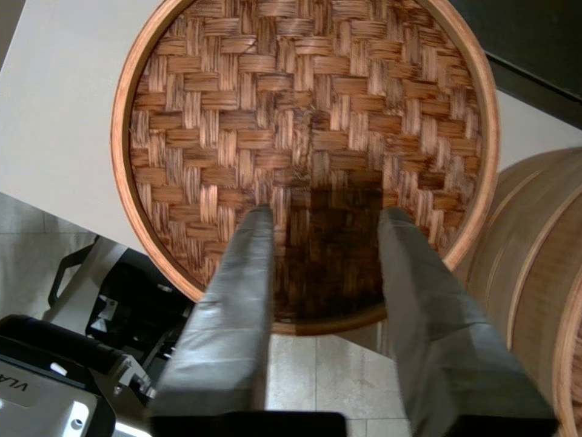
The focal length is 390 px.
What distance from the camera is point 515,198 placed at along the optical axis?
0.936ft

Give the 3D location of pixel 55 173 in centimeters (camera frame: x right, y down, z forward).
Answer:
(-21.1, -4.0, 35.2)

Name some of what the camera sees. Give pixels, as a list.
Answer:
- lid (305, 139)

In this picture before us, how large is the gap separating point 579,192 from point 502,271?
0.066 meters

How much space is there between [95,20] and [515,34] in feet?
1.156

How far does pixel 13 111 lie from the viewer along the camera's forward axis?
345 mm

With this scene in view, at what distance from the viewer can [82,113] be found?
1.127 feet

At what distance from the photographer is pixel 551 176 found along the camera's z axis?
26.9 centimetres

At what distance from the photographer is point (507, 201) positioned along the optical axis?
29.1 cm

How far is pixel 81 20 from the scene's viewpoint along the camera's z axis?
33.2cm

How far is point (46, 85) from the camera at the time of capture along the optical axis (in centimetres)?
34.1

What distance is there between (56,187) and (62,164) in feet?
0.070

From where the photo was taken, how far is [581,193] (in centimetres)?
23.2

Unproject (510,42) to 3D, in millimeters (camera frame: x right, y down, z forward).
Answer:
(183, -147, 324)
